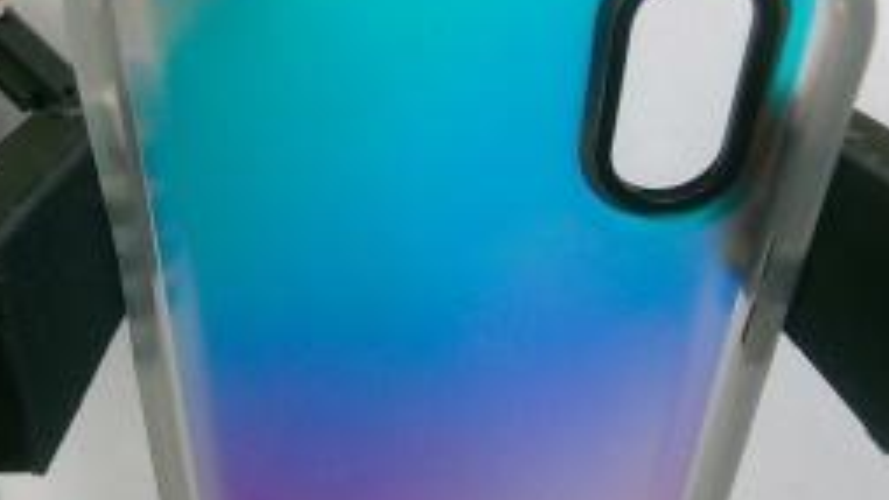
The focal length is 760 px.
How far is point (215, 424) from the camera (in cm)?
9.2
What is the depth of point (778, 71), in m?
0.074
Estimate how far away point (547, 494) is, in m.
0.092
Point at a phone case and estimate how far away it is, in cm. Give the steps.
Pixel: (463, 236)
Opposite edges: (113, 223), (813, 223)
Size in pixels = 813 - 113 = 700 px
True size ≈ 7.4 cm
Distance from the camera = focal length × true size / size in pixels = 760 × 7.4 / 700 = 8.0 cm
